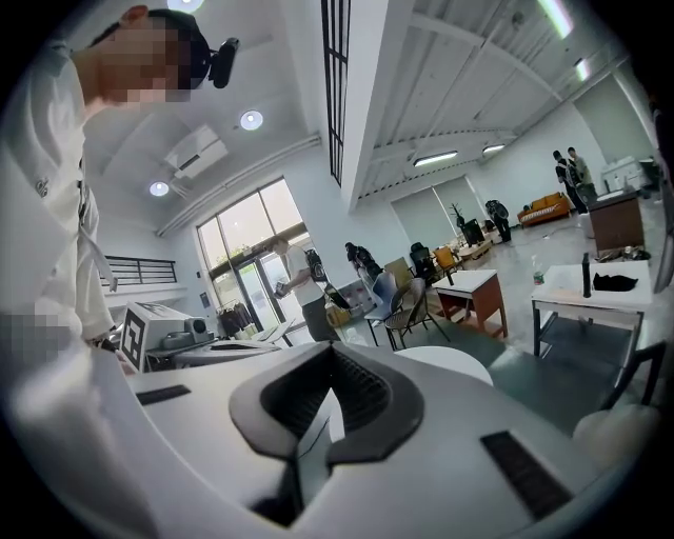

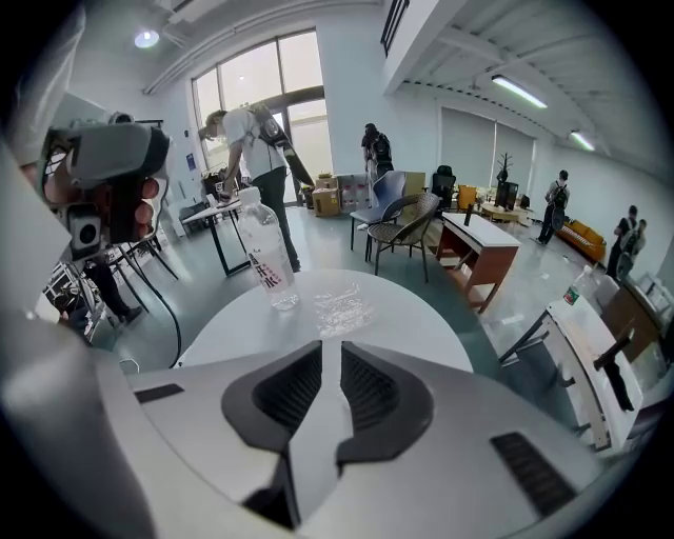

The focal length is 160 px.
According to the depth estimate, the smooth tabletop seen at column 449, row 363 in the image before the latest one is 0.42 meters from the camera.
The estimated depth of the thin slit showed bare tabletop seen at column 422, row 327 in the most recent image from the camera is 0.26 meters.
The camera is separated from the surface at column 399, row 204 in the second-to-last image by 4.37 meters.
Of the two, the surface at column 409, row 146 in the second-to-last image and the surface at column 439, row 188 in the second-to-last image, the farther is the surface at column 439, row 188 in the second-to-last image.
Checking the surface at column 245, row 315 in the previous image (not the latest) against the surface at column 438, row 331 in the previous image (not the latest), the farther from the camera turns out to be the surface at column 245, row 315 in the previous image (not the latest).
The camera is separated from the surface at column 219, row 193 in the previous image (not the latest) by 4.00 meters.
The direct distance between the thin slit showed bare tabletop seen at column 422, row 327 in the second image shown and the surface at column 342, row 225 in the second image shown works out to 2.57 meters.
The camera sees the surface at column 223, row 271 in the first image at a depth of 4.60 meters.
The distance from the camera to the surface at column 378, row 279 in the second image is 0.37 meters.
